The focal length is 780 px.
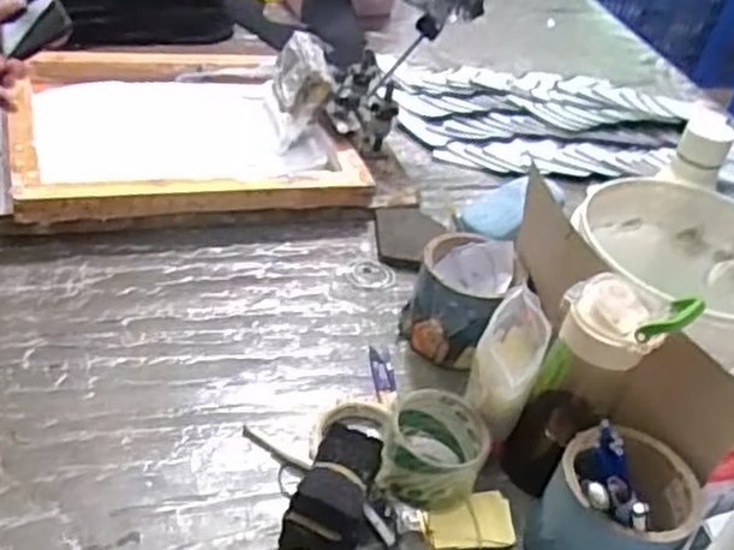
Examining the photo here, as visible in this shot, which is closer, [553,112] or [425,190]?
[425,190]

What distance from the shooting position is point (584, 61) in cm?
144.6

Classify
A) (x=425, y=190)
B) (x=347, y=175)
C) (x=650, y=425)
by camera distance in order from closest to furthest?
1. (x=650, y=425)
2. (x=347, y=175)
3. (x=425, y=190)

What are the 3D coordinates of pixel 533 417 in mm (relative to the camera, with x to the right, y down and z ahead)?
(149, 127, 707)

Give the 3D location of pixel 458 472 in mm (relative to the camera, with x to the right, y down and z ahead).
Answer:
(73, 159, 631)

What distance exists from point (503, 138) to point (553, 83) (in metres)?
0.237

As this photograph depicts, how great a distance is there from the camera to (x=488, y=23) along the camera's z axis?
5.246 ft

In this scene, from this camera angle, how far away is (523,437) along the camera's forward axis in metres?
0.713

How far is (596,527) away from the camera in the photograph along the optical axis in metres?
0.597

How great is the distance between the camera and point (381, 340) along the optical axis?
0.833 m

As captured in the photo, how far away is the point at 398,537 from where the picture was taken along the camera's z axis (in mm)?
644

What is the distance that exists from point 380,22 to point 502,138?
441mm

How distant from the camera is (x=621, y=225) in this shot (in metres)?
0.811

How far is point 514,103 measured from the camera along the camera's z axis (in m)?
1.268

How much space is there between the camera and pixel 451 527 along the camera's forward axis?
65.7cm

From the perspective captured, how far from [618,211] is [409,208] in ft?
0.938

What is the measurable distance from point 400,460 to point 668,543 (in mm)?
208

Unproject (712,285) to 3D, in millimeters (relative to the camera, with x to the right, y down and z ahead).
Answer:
(339, 10, 779)

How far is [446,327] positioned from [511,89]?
2.122ft

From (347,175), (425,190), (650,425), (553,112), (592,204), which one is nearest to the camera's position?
(650,425)

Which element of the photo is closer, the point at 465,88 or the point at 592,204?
the point at 592,204

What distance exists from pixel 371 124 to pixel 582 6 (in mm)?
869
